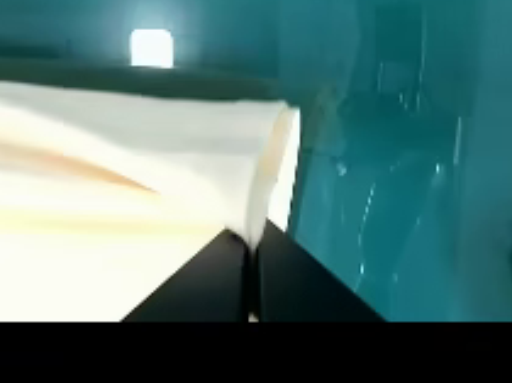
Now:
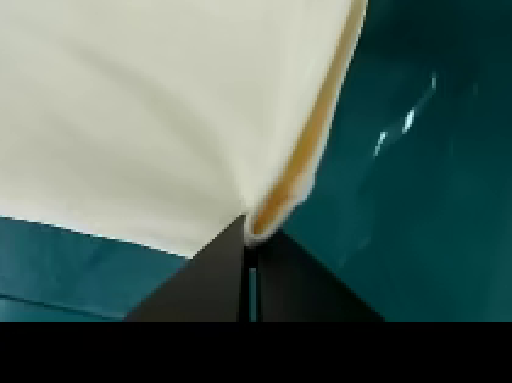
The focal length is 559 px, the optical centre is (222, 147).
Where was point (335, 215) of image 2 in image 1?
out of view
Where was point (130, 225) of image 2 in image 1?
out of view
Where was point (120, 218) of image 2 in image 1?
out of view
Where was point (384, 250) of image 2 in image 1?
out of view
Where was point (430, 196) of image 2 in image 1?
out of view
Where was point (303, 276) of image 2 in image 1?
on the gripper
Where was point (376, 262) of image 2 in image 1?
out of view
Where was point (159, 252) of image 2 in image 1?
out of view
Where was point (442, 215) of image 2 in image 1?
out of view
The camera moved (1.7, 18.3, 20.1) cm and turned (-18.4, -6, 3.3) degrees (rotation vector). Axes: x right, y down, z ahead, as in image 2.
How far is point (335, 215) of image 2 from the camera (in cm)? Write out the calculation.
In image 1: out of view, so can't triangulate
Depth ≈ 25.0 cm
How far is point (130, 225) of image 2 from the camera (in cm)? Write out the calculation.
In image 1: out of view, so can't triangulate
Depth ≈ 29.0 cm
